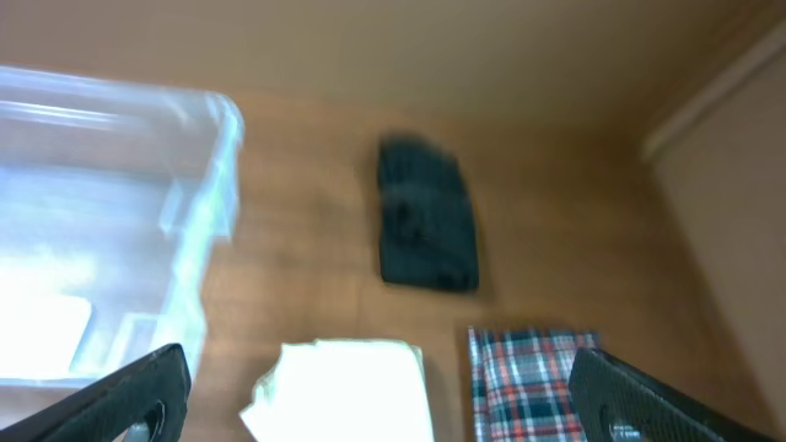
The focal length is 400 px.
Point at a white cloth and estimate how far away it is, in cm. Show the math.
Pixel: (339, 392)
Opposite edges: (253, 391), (425, 391)
Apparent span = 425 - 253 = 172 px
True span ~ 15.3 cm
Distance from the camera = focal length * true span / apparent span = 400 * 15.3 / 172 = 35.6 cm
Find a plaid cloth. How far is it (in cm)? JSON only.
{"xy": [520, 360], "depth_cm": 39.9}
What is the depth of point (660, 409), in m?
0.067
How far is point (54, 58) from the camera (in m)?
0.529
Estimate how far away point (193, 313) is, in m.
0.386
